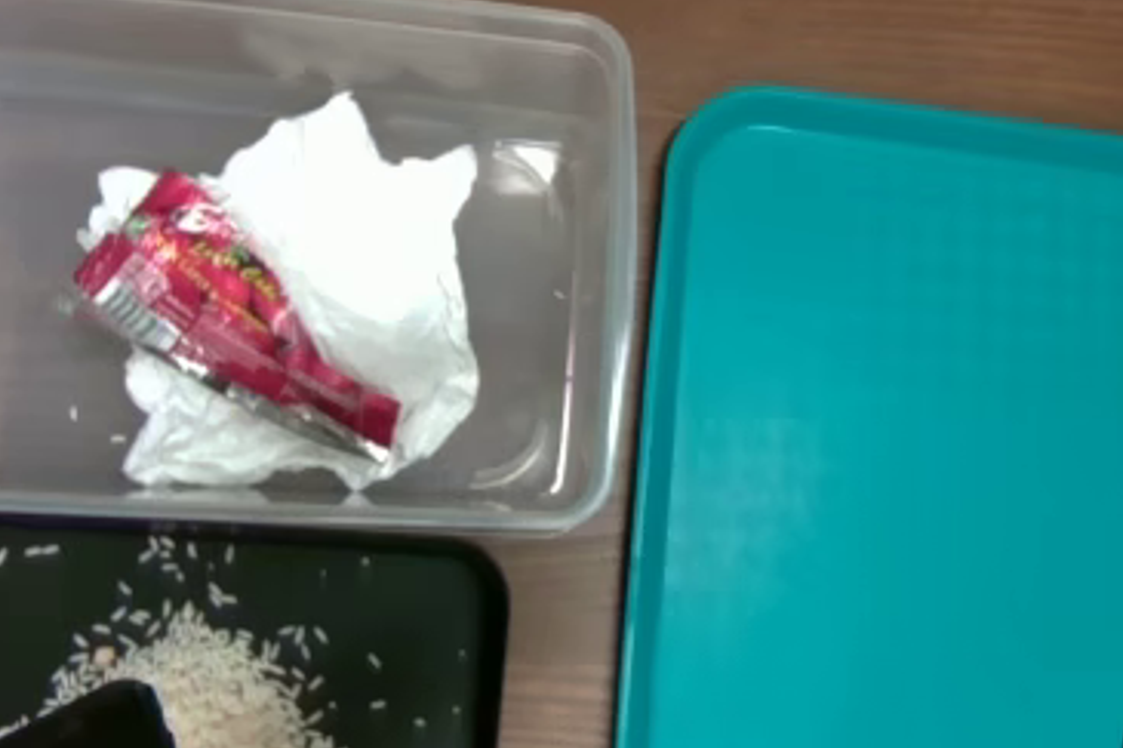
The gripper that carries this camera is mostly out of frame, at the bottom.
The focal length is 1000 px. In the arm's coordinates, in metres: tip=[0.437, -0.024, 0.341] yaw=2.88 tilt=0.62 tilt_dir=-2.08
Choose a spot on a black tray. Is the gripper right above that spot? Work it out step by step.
Black tray: pixel (398, 595)
Spot straight below the gripper: (509, 575)
Offset right in the image ≈ -0.046 m
Offset up in the image ≈ -0.008 m
Image right, in the arm's axes = (cos(yaw), sin(yaw)) = (cos(2.88), sin(2.88)) = (-0.966, 0.259)
Image up, in the arm's axes = (-sin(yaw), cos(yaw)) = (-0.259, -0.966)
Move = offset right × image right + offset up × image up = -0.046 × (-0.966, 0.259) + (-0.008) × (-0.259, -0.966) = (0.047, -0.004) m
Goal = tip + move = (0.437, -0.024) + (0.047, -0.004) = (0.484, -0.028) m
Distance to move = √(0.047² + (-0.004)²) = 0.047 m
Lined up (within 0.02 m)? 0.047 ≥ 0.02, so no
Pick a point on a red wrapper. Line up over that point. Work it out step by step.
Red wrapper: pixel (179, 290)
Spot straight below the gripper: (509, 575)
Offset right in the image ≈ -0.129 m
Offset up in the image ≈ 0.108 m
Image right, in the arm's axes = (cos(yaw), sin(yaw)) = (cos(2.88), sin(2.88)) = (-0.966, 0.259)
Image up, in the arm's axes = (-sin(yaw), cos(yaw)) = (-0.259, -0.966)
Move = offset right × image right + offset up × image up = -0.129 × (-0.966, 0.259) + 0.108 × (-0.259, -0.966) = (0.097, -0.138) m
Goal = tip + move = (0.437, -0.024) + (0.097, -0.138) = (0.534, -0.162) m
Distance to move = √(0.097² + (-0.138)²) = 0.169 m
Lined up before moving (within 0.02 m)? 0.169 ≥ 0.02, so no
